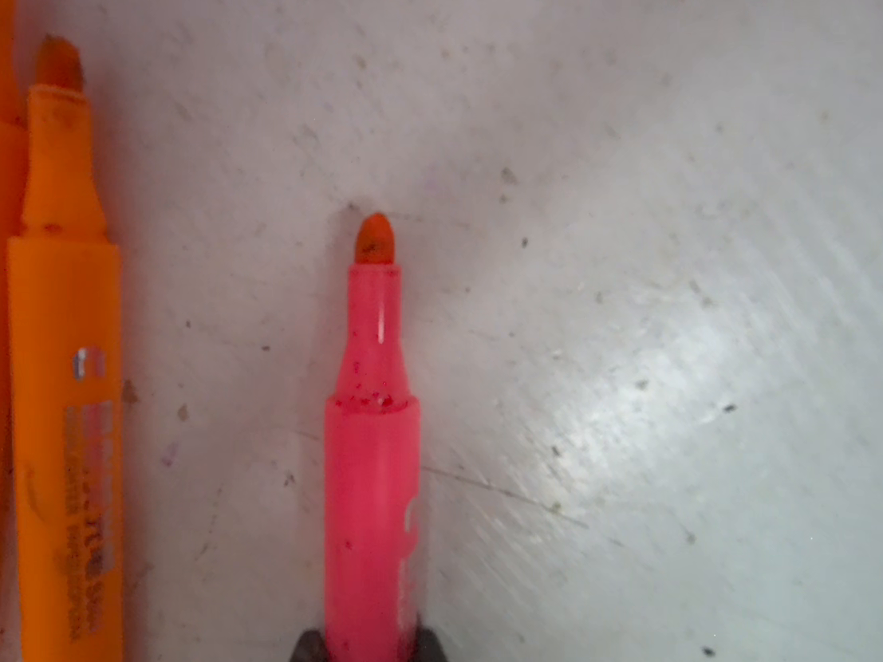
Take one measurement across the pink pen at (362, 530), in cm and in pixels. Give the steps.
Actual span ≈ 1.5 cm
Edges: (326, 530), (418, 532)
Span in pixels = √((418 − 326)² + (532 − 530)²) = 92 px
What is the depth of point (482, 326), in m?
0.086
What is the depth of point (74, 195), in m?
0.077
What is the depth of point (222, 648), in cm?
9.9
